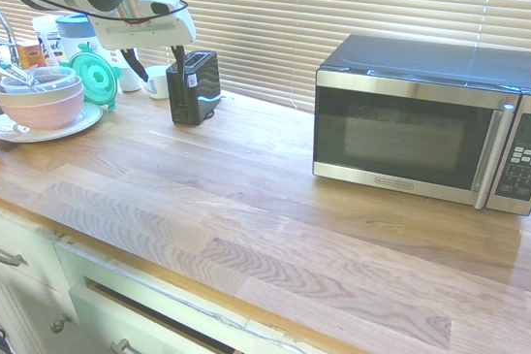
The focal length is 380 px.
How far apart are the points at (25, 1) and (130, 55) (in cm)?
21.6
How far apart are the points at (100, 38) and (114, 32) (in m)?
0.036
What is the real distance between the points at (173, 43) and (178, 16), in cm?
6.8
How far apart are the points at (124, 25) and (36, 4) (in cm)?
15.7
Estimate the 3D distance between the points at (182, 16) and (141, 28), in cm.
9.4
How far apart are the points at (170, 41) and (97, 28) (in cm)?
14.0
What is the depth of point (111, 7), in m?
0.624
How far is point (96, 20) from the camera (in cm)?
74.8
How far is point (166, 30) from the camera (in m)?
0.767
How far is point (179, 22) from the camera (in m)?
0.751
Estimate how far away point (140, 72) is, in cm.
85.2
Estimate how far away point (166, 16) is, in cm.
73.5
